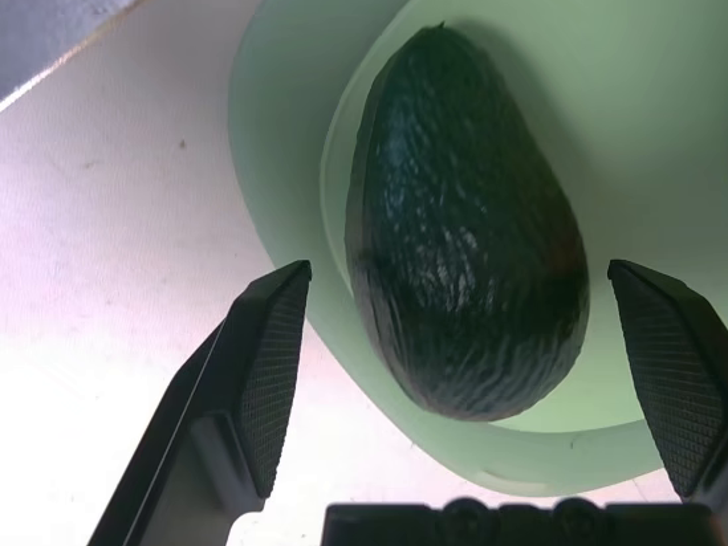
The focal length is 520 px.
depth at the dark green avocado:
11.4cm
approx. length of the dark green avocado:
8.8cm
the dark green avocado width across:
5.8cm
